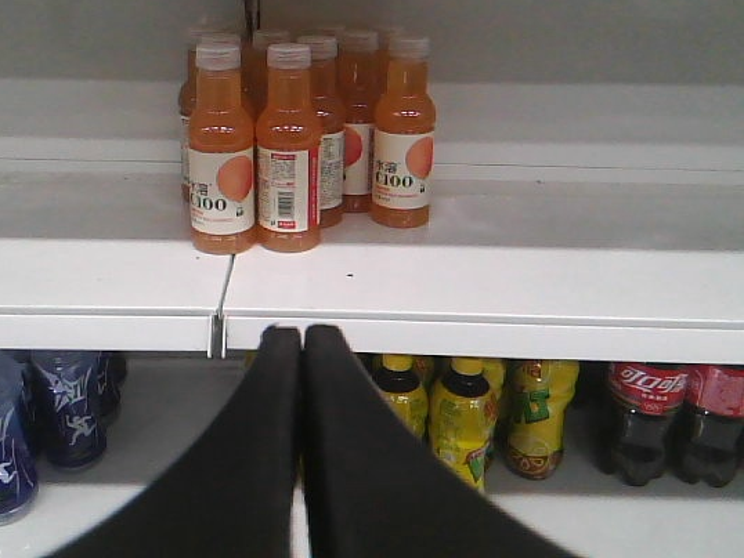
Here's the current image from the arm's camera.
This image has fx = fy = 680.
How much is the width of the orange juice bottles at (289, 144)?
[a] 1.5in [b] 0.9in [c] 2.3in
c
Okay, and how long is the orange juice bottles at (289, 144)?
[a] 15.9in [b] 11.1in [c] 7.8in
c
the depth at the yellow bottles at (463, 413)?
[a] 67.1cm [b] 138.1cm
a
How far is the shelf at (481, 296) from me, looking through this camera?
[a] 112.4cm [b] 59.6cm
b
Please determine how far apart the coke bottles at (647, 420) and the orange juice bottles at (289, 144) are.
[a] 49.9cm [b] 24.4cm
a
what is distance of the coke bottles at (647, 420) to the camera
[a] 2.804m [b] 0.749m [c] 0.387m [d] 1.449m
b
